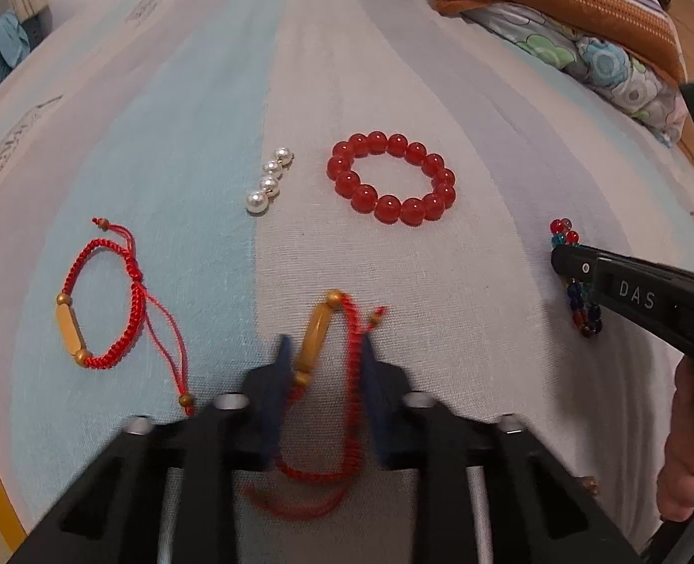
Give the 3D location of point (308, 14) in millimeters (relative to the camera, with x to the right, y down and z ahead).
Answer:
(-45, -379, 311)

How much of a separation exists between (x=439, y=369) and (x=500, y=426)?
5.3 cm

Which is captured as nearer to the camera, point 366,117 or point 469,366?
point 469,366

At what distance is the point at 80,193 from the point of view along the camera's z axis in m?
0.148

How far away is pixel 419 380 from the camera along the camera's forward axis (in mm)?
120

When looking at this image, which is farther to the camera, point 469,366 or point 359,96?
point 359,96

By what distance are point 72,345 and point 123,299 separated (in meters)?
0.036

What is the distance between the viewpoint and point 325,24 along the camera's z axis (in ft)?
0.956

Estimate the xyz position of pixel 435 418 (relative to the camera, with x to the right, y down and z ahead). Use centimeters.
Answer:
(2.4, 3.6, 7.4)

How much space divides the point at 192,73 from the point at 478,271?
12.24 inches

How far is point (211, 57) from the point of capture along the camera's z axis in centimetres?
24.7

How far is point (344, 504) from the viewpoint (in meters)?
0.095

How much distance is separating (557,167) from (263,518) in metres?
0.303

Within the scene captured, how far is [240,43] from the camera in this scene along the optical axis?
263 millimetres

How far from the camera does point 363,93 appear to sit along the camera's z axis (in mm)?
212

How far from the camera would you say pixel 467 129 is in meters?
0.199

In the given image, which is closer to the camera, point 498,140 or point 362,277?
point 362,277
